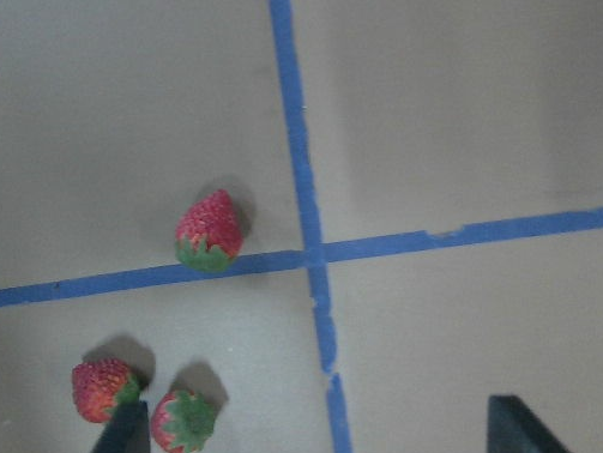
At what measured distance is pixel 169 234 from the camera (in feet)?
0.91

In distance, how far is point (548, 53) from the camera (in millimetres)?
244

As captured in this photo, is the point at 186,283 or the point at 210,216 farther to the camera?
the point at 186,283

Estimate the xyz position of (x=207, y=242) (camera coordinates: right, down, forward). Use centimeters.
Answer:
(-4.2, 0.7, 24.6)

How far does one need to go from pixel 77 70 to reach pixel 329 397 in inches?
8.11

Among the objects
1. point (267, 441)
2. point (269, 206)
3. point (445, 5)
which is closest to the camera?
point (445, 5)

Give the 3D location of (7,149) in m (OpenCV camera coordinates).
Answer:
(-0.149, -0.039, 0.274)

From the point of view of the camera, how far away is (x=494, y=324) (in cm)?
27.4

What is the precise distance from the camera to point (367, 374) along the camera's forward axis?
286 millimetres

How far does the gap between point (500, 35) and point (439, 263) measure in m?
0.11

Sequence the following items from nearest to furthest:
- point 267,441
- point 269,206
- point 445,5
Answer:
point 445,5 < point 269,206 < point 267,441

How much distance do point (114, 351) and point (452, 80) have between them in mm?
218

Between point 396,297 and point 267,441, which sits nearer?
point 396,297

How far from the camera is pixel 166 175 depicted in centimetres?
27.1

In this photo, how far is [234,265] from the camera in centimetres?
27.8

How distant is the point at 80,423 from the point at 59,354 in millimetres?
43

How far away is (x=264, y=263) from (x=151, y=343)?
7.6cm

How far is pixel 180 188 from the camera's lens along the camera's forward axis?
272mm

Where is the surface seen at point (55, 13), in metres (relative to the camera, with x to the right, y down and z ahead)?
(-0.117, -0.101, 0.256)

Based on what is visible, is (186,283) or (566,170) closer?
(566,170)

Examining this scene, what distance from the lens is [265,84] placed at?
257 millimetres

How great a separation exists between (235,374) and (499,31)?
20.7 centimetres

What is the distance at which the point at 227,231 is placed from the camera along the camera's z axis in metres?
0.25
